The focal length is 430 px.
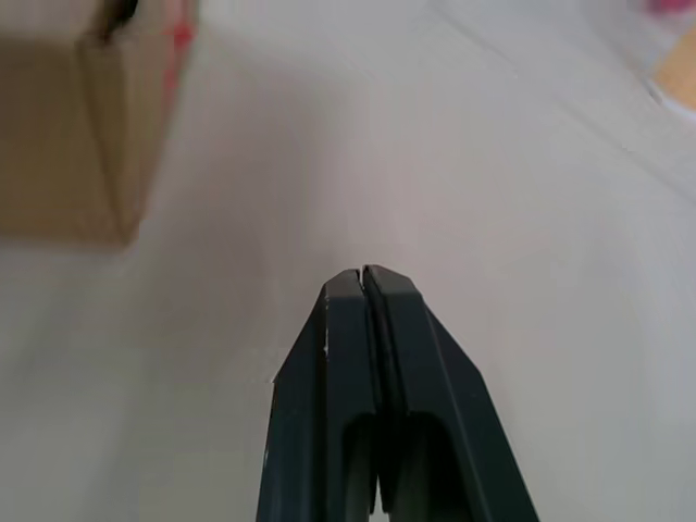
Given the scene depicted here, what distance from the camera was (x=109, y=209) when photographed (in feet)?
0.387

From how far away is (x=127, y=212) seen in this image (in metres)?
0.124

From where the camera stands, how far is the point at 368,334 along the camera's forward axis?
6.8 centimetres

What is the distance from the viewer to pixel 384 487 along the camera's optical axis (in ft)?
0.212

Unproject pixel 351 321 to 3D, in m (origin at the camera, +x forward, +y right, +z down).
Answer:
(0.070, 0.002, 0.010)

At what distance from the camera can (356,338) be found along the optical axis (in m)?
0.067

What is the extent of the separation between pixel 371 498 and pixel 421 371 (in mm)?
20

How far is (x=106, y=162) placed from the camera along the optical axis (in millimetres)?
101

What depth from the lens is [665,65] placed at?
1.026 feet

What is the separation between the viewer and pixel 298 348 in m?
0.068

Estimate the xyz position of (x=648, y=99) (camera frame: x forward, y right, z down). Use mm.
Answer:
(325, 236, -121)

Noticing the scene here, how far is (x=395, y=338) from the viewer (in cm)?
6.5

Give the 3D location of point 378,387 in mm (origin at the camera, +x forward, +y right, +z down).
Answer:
(62, 6, 19)
